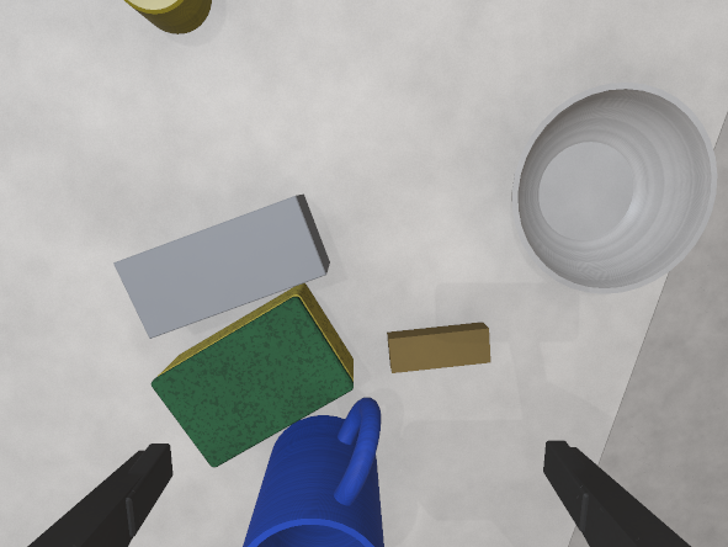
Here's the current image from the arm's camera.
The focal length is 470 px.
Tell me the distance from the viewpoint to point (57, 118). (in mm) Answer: 251 millimeters
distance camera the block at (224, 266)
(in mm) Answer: 228 millimeters
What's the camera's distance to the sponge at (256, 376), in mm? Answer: 238 millimeters
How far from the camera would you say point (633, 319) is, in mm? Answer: 279 millimeters
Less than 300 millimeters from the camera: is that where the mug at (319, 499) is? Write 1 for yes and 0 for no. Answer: 1
